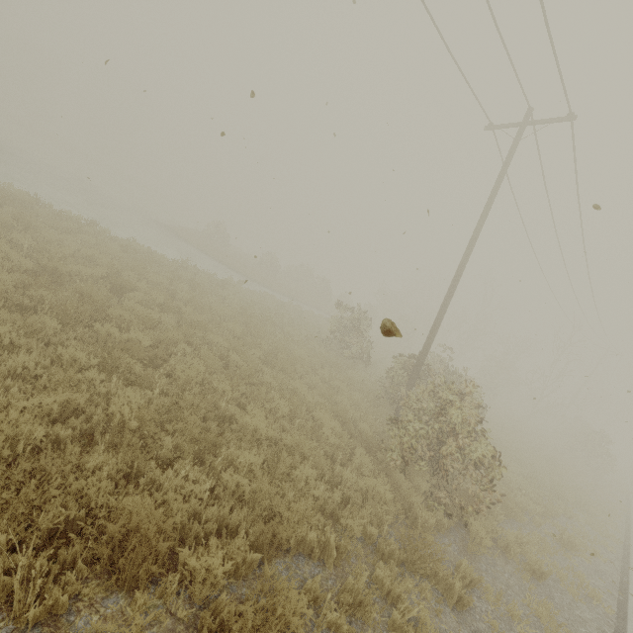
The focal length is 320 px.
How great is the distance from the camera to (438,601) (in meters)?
4.87

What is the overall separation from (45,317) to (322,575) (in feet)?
20.7

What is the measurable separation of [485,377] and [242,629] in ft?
105

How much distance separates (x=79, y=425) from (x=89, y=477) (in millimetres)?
1066

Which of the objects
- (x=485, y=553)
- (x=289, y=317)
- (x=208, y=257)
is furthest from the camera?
(x=208, y=257)

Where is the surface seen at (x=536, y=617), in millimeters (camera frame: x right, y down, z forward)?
(4012, 5490, 5770)

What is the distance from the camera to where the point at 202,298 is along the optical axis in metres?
13.1

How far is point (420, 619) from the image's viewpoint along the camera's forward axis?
13.5ft

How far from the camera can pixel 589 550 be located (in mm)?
9945

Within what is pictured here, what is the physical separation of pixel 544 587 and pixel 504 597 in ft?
6.16

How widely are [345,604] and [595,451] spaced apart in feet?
98.9

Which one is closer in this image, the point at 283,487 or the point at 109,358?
the point at 283,487

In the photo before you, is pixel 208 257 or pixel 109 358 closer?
pixel 109 358

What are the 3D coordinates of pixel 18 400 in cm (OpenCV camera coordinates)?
(-395, 111, 419)

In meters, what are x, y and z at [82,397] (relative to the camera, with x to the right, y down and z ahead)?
(-3.54, 1.22, 4.79)

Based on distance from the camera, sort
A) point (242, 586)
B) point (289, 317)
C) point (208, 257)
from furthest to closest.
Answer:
point (208, 257), point (289, 317), point (242, 586)

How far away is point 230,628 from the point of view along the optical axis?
3027 mm

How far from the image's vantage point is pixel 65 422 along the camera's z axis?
442cm

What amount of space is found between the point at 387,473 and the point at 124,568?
6.04 meters

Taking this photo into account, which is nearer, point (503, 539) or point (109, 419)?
point (109, 419)

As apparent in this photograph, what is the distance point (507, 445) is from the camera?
1642 centimetres
